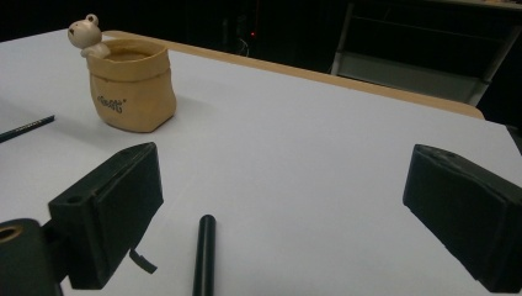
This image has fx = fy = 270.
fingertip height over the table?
I'd estimate 9.0 centimetres.
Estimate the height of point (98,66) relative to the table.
It's 6.9 centimetres up.
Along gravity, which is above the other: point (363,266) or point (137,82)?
Point (137,82) is higher.
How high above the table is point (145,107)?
It's 3.0 centimetres up.
